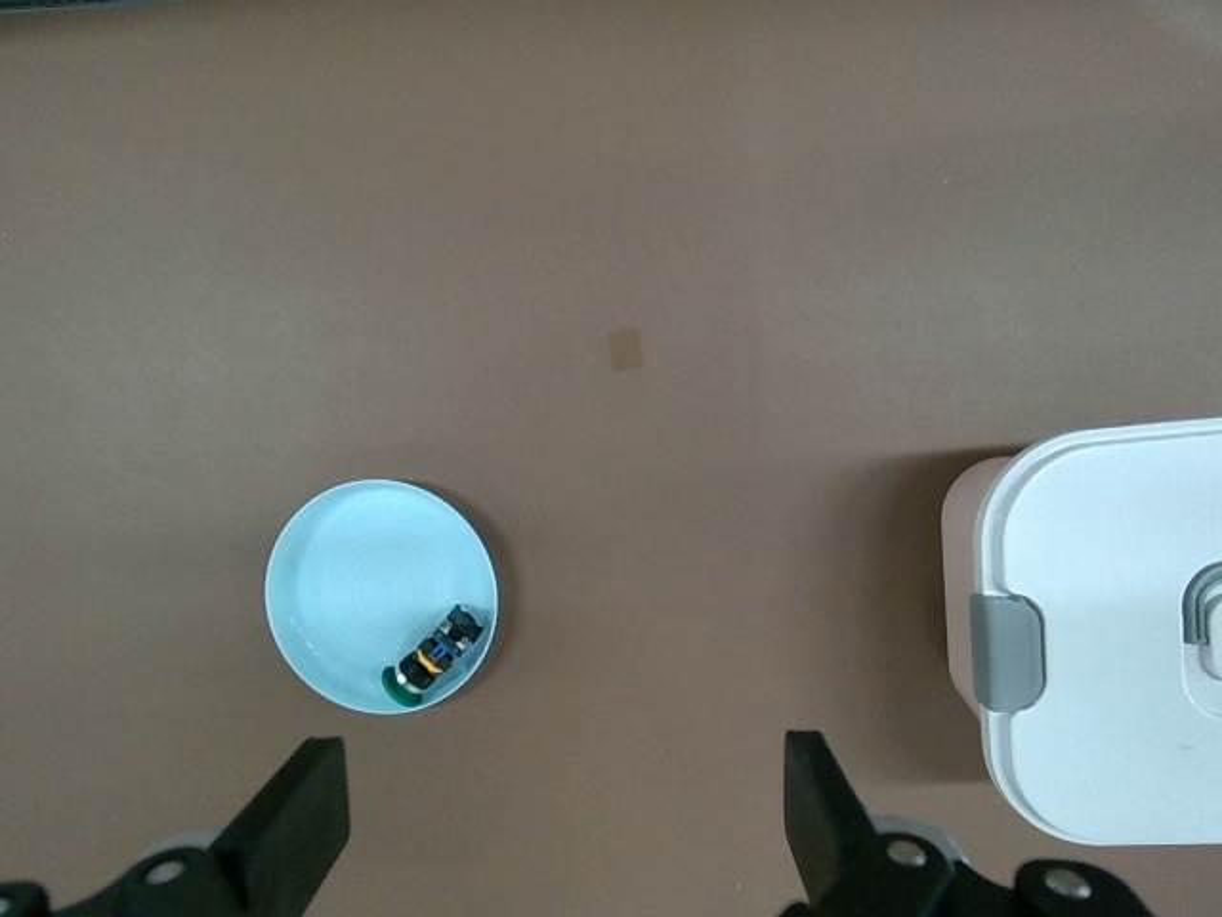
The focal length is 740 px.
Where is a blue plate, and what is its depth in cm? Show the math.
Pixel: (361, 574)
Opposite edges: (264, 597), (497, 597)
Apparent size = 497 - 264 = 233 px
Actual size ~ 18.3 cm
Depth = focal length * actual size / apparent size = 740 * 18.3 / 233 = 58.1 cm
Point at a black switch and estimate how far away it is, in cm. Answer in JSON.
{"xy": [436, 652], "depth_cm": 55.1}
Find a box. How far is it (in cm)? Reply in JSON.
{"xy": [1106, 633], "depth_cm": 40.2}
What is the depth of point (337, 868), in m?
0.608
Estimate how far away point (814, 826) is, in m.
0.124
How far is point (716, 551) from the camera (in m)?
0.571
